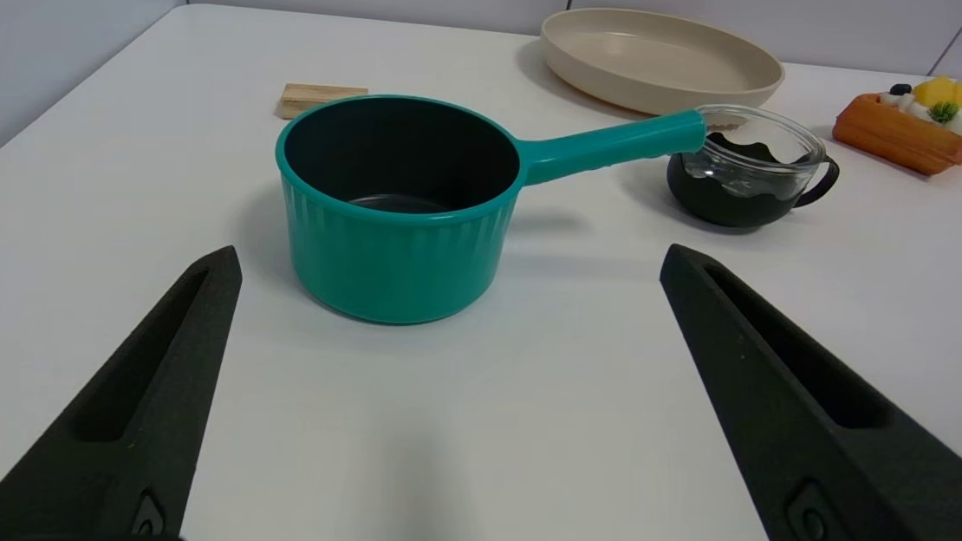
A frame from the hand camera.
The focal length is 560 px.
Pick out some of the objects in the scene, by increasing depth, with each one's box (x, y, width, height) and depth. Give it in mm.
- glass cup: [667, 104, 172, 123]; 304 mm
- teal saucepan: [276, 95, 430, 228]; 316 mm
- wooden block: [281, 83, 87, 37]; 395 mm
- beige plate: [541, 8, 243, 106]; 549 mm

